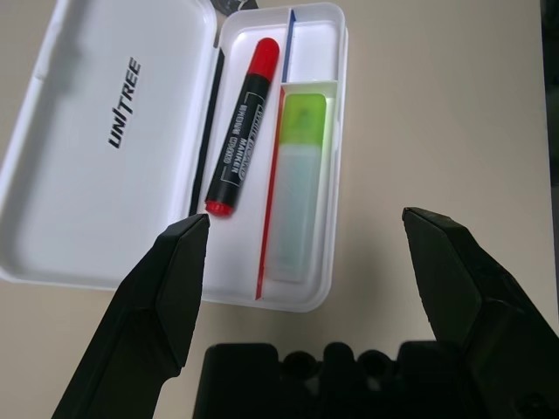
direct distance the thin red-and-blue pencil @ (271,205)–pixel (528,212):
14 centimetres
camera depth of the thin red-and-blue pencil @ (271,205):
20 centimetres
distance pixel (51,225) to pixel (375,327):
16 centimetres
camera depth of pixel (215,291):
20 centimetres
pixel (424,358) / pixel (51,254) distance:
16 centimetres
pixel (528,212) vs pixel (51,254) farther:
pixel (528,212)
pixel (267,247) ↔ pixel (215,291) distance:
4 centimetres
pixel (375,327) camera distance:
18 centimetres
